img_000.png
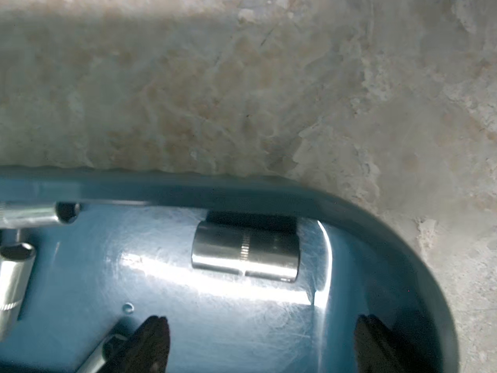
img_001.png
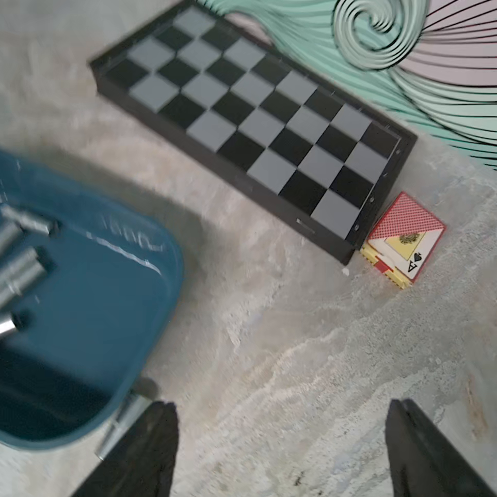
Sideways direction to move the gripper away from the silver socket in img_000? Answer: right
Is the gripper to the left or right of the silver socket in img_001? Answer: right
